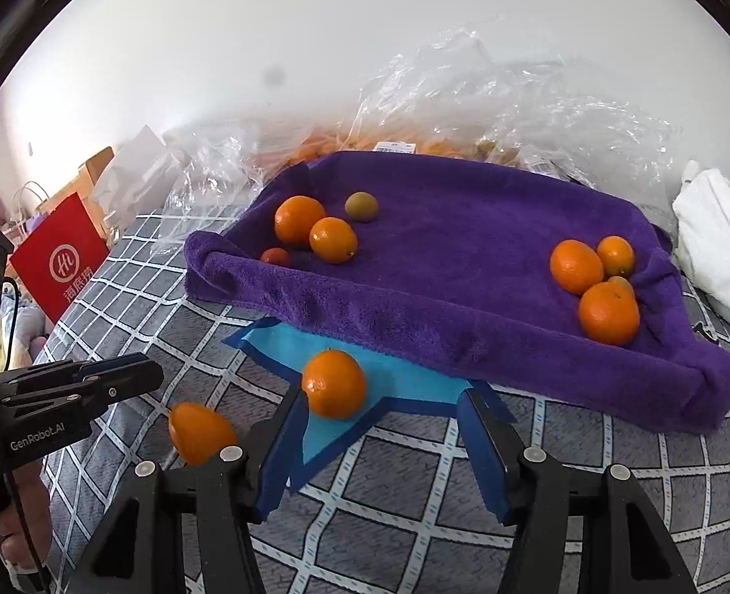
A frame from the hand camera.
[INFO] depth order the blue star mat at pixel (417, 380) vs the loose kumquat at pixel (199, 432) - farther: The blue star mat.
[INFO] depth order point (482, 375) vs point (594, 117) - farther: Point (594, 117).
[INFO] depth order point (417, 202) vs point (571, 355) - farther: Point (417, 202).
[INFO] depth order point (537, 436) vs point (200, 184) - farther: Point (200, 184).
